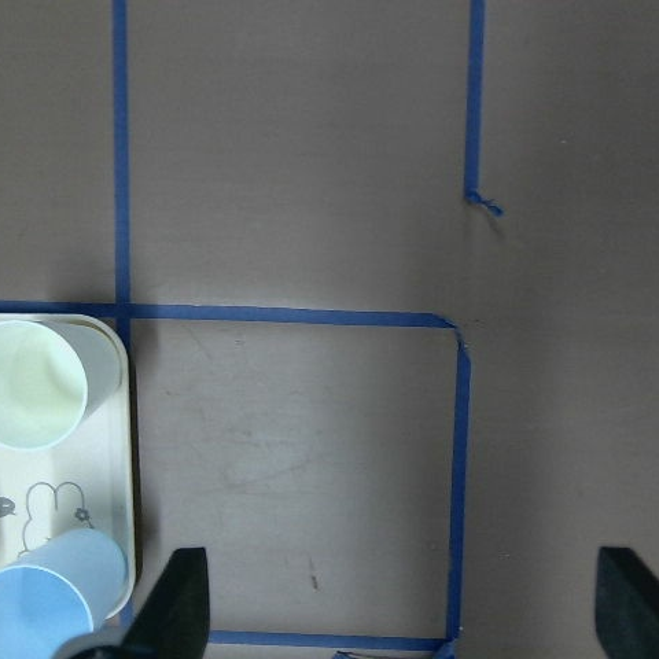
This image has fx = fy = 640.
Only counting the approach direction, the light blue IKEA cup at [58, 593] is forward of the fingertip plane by 27 cm.
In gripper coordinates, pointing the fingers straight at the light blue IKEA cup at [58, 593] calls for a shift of 23 cm to the left and 16 cm down.
